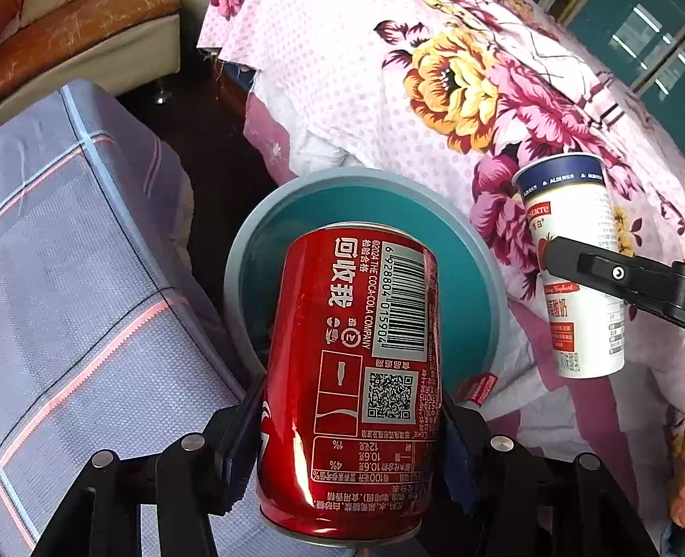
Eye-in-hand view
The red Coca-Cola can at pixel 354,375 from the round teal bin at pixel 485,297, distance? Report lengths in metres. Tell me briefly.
approx 0.230 metres
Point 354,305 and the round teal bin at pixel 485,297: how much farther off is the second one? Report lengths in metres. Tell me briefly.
Roughly 0.185 metres.
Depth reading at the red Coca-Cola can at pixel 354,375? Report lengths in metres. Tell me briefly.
0.083 metres or so.
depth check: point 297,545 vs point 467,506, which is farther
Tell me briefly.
Point 297,545 is the farther one.
